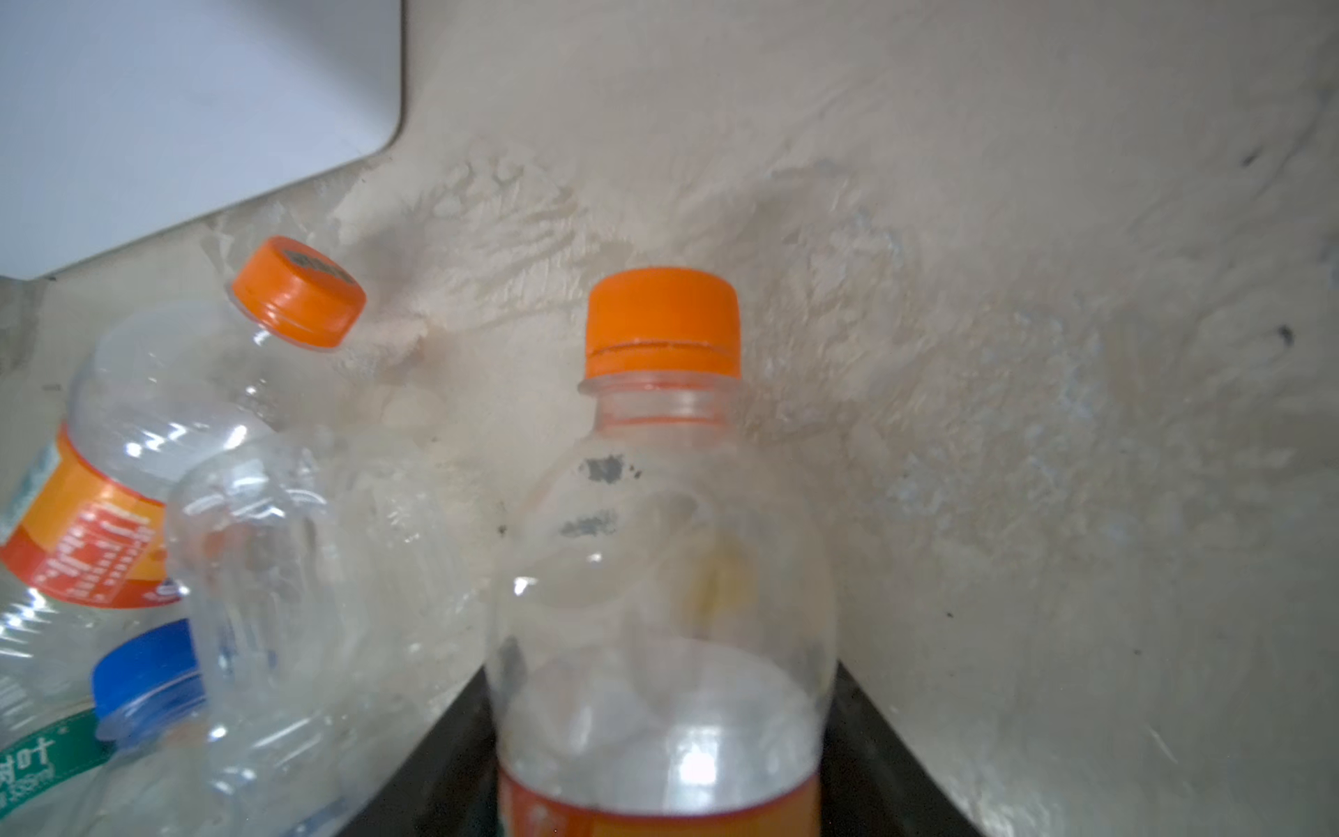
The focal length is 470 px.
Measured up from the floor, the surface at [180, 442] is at 0.05 m.
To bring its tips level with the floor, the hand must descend 0.04 m.
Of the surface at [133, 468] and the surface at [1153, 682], the surface at [1153, 682] is lower.
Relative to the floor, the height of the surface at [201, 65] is 0.05 m.
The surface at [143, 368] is 0.05 m above the floor.
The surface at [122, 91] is 0.06 m above the floor.
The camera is 0.13 m above the floor.
